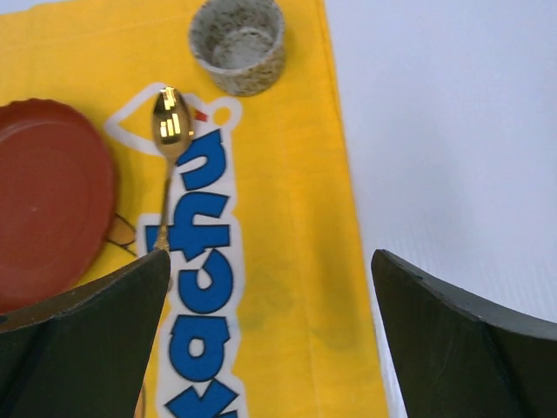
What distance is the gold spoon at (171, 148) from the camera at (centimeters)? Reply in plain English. The gold spoon at (171, 148) lies at roughly 26.8 cm from the camera.
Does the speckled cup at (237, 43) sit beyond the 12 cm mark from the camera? yes
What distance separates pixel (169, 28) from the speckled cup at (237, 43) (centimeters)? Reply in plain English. Going straight from pixel (169, 28) to the speckled cup at (237, 43) covers 6.9 cm.
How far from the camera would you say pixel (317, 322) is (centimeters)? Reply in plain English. The estimated depth of pixel (317, 322) from the camera is 23.4 cm.
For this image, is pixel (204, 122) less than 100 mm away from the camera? no
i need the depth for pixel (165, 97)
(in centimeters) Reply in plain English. Pixel (165, 97) appears at a camera distance of 26.3 cm.
